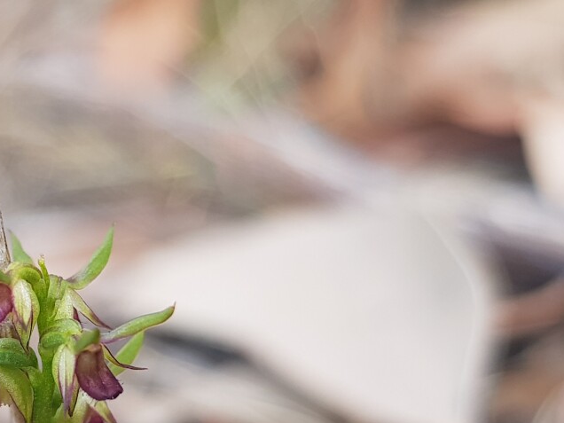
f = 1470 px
The distance from the camera to the pale bark piece at pixel (346, 316) is 19cm.
The z-distance from the camera to pixel (458, 379) is 17cm.
From where the picture was taken, pixel (401, 411) is about 17cm away.
From where the picture was taken, pixel (454, 422) is about 17cm away.
The scene depth at pixel (293, 387) is 19cm.
